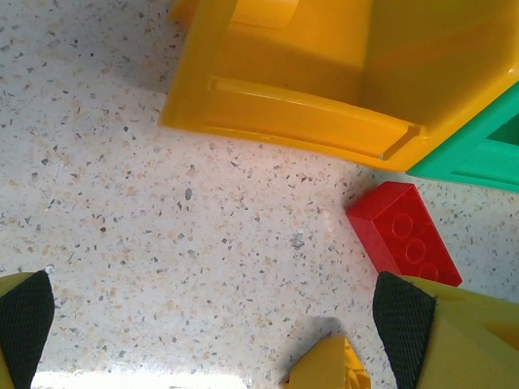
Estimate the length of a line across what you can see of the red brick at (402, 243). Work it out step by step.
Real size ≈ 3.7 cm
Endpoints: (371, 260), (435, 226)
Size in pixels = √((435 - 371)² + (260 - 226)²) = 72 px
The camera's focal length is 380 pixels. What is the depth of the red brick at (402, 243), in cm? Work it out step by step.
Depth = focal length × real size / size in pixels = 380 × 3.7 / 72 = 19.5 cm
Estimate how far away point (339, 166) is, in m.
0.203
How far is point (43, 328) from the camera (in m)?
0.089
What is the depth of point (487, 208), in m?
0.237
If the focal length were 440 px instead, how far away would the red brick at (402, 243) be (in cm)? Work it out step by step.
Depth = focal length × real size / size in pixels = 440 × 3.7 / 72 = 22.6 cm
